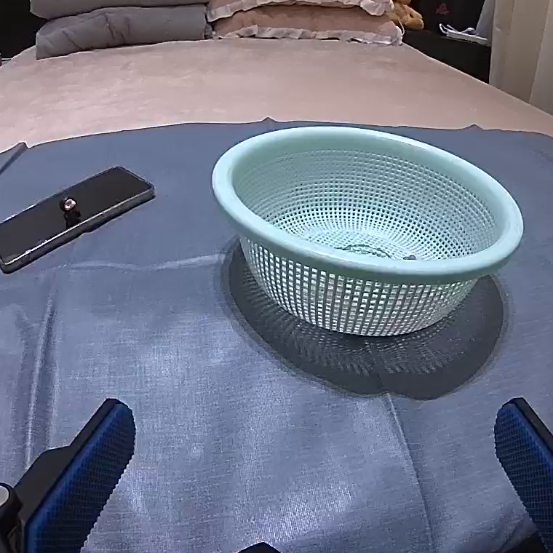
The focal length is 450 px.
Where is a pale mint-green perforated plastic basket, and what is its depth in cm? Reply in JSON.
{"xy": [364, 231], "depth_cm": 37.7}
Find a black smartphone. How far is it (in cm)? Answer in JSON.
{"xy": [73, 211], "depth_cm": 36.0}
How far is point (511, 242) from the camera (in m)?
0.247
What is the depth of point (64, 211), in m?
0.352
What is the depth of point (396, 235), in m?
0.375
